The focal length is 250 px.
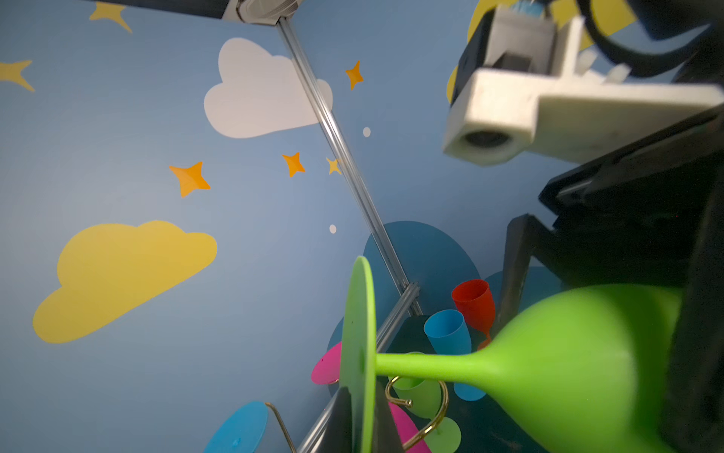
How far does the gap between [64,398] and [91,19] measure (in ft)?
1.785

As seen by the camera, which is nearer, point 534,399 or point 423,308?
point 534,399

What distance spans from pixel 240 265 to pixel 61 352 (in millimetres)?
262

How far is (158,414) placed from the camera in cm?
40.2

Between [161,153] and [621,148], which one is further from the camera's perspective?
[161,153]

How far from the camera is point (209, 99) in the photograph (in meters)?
0.535

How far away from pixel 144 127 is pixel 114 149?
0.063 m

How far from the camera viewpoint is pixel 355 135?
0.756 metres

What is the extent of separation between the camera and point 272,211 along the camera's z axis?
59.9cm

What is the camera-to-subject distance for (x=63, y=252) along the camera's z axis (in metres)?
0.356

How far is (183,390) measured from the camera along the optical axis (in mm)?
429

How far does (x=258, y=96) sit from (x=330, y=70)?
0.730ft

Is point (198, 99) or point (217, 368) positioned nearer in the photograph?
point (217, 368)

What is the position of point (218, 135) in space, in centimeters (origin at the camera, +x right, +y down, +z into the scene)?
(-29.2, -22.9, 53.6)

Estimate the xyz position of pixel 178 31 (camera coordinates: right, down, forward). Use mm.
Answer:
(-357, -414, 512)

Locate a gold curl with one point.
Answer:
(429, 429)

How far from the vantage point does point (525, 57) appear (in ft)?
0.310

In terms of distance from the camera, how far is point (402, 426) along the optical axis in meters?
0.282
